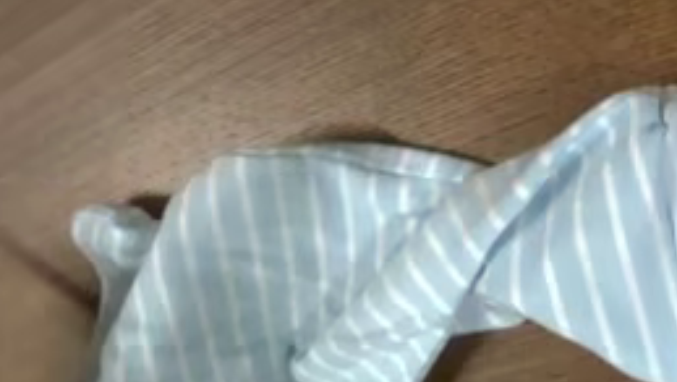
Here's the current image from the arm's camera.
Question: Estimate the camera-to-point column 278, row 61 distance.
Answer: 27 centimeters

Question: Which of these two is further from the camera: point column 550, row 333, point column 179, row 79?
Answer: Point column 179, row 79

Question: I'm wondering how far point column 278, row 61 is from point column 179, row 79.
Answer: 4 centimeters

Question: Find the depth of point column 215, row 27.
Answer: 29 centimeters

